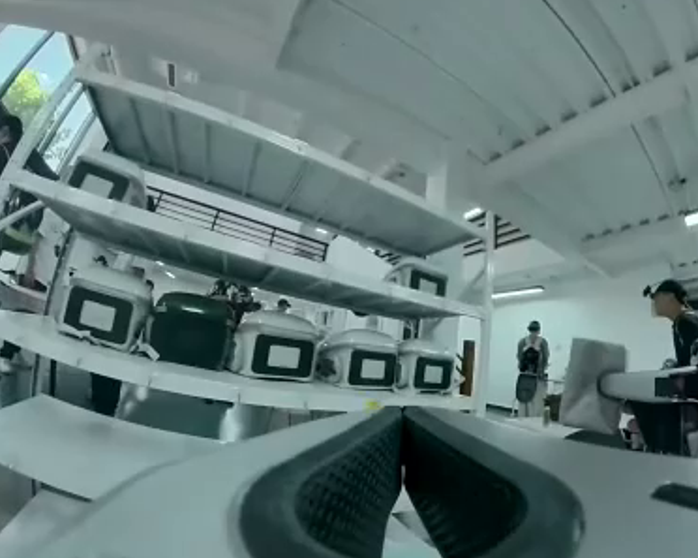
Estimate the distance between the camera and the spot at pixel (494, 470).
About 5.9 cm
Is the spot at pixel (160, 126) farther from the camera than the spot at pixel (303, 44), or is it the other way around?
The spot at pixel (303, 44)
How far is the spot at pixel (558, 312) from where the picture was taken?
About 375.1 cm
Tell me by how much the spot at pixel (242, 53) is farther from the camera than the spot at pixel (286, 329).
About 38.8 cm
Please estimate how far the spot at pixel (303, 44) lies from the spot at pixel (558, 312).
About 477.6 cm
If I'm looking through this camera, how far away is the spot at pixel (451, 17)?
About 111.6 cm
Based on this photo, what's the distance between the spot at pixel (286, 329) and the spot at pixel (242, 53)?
About 169.9 cm
